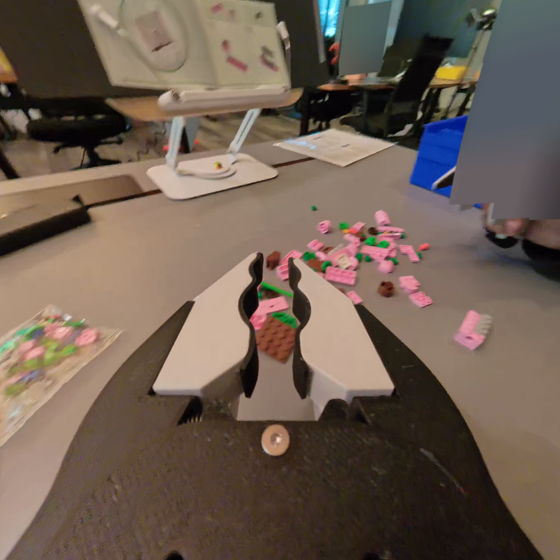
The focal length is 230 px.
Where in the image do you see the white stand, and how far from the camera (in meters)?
(212,172), 0.451 meters

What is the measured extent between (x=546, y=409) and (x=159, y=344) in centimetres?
27.6

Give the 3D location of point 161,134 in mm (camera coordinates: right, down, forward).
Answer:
(-1534, -1881, 3039)

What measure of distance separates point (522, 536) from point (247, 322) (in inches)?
3.02

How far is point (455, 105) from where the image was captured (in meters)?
4.02

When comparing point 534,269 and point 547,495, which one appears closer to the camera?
point 547,495

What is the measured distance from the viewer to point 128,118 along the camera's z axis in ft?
10.51

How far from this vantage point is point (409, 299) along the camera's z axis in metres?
0.26

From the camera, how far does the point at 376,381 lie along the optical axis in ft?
0.22

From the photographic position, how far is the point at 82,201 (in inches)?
13.86

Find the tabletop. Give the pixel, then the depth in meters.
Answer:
[181,242], 0.310 meters

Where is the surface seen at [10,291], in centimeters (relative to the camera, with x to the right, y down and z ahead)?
(-27.2, 1.2, 23.7)

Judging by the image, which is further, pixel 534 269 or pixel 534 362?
pixel 534 269

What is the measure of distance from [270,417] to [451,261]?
0.970 ft

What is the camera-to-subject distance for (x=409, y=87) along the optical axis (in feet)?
5.98

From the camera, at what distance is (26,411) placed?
0.16 m

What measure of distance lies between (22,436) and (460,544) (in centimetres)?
23.5

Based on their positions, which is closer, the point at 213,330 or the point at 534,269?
the point at 213,330

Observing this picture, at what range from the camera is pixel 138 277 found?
0.26 meters
